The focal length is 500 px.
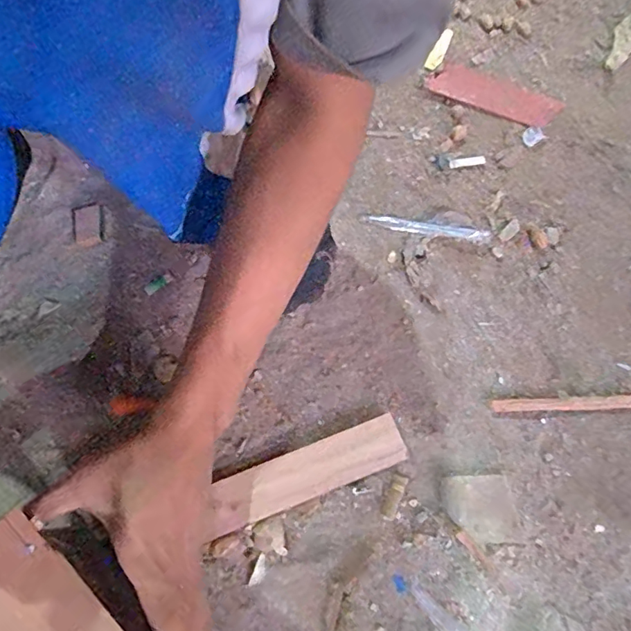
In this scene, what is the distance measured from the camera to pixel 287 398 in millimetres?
412

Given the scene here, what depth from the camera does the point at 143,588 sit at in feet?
0.96

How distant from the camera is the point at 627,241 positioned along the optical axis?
45.9 centimetres

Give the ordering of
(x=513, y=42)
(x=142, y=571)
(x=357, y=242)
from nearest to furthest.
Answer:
(x=142, y=571)
(x=357, y=242)
(x=513, y=42)

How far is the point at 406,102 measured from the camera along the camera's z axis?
52.8 centimetres

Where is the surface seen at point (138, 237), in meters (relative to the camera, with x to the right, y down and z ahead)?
(-0.169, -0.075, 0.477)

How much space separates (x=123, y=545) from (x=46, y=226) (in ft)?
1.08

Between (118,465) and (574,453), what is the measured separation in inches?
13.12

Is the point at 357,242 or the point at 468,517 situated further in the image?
the point at 357,242

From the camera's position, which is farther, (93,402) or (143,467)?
(93,402)

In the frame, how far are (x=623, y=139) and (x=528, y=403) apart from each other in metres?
0.30

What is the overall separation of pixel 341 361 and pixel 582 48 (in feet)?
1.51

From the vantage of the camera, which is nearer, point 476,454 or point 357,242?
point 476,454

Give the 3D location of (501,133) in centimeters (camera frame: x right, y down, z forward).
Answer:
(19.1, -18.7, 50.8)

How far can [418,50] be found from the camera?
0.838 ft

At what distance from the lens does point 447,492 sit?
0.38 m

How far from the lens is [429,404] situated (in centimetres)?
40.4

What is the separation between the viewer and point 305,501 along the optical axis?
1.254 ft

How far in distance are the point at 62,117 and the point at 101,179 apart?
0.708 ft

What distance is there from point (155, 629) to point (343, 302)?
0.893ft

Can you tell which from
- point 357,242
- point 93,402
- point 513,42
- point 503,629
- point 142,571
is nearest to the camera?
point 142,571

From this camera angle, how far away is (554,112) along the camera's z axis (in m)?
0.53

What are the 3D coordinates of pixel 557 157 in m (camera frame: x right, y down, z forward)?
(0.245, -0.160, 0.503)
